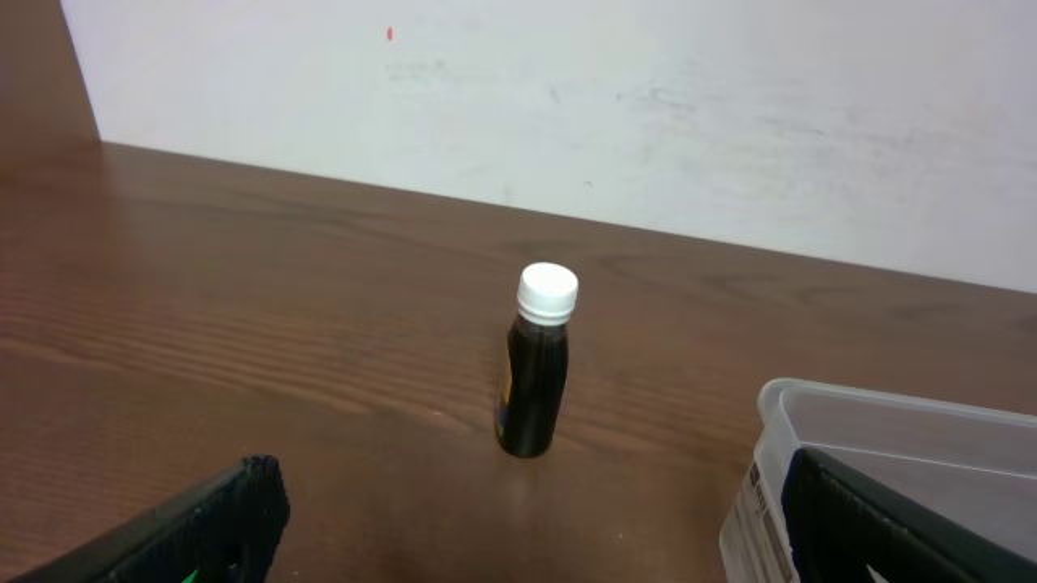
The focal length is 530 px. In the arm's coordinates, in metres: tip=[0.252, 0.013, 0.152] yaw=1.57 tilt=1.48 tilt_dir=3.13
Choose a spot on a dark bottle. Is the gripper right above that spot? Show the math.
Dark bottle: at (538, 337)
Spot straight below the gripper: below the image
Offset right in the image ≈ 0.020 m
Offset up in the image ≈ 0.154 m
Image right, in the arm's axes = (cos(yaw), sin(yaw)) = (cos(1.57), sin(1.57)) = (0.001, 1.000)
Image up, in the arm's axes = (-sin(yaw), cos(yaw)) = (-1.000, 0.001)
Move = offset right × image right + offset up × image up = 0.020 × (0.001, 1.000) + 0.154 × (-1.000, 0.001) = (-0.154, 0.020) m
Target = tip + move = (0.252, 0.013) + (-0.154, 0.020) = (0.098, 0.033) m
Length of the move = √((-0.154)² + 0.020²) = 0.155 m
Lined up (within 0.02 m)? 0.155 ≥ 0.02, so no
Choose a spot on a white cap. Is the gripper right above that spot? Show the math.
White cap: at (548, 284)
Spot straight below the gripper: below the image
Offset right in the image ≈ 0.021 m
Offset up in the image ≈ 0.163 m
Image right, in the arm's axes = (cos(yaw), sin(yaw)) = (cos(1.57), sin(1.57)) = (0.001, 1.000)
Image up, in the arm's axes = (-sin(yaw), cos(yaw)) = (-1.000, 0.001)
Move = offset right × image right + offset up × image up = 0.021 × (0.001, 1.000) + 0.163 × (-1.000, 0.001) = (-0.163, 0.021) m
Target = tip + move = (0.252, 0.013) + (-0.163, 0.021) = (0.089, 0.034) m
Length of the move = √((-0.163)² + 0.021²) = 0.164 m
Lined up (within 0.02 m)? 0.164 ≥ 0.02, so no
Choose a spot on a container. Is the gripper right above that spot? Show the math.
Container: at (948, 452)
Spot straight below the gripper: below the image
Offset right in the image ≈ 0.218 m
Offset up in the image ≈ 0.109 m
Image right, in the arm's axes = (cos(yaw), sin(yaw)) = (cos(1.57), sin(1.57)) = (0.001, 1.000)
Image up, in the arm's axes = (-sin(yaw), cos(yaw)) = (-1.000, 0.001)
Move = offset right × image right + offset up × image up = 0.218 × (0.001, 1.000) + 0.109 × (-1.000, 0.001) = (-0.109, 0.218) m
Target = tip + move = (0.252, 0.013) + (-0.109, 0.218) = (0.143, 0.231) m
Length of the move = √((-0.109)² + 0.218²) = 0.244 m
Lined up (within 0.02 m)? 0.244 ≥ 0.02, so no
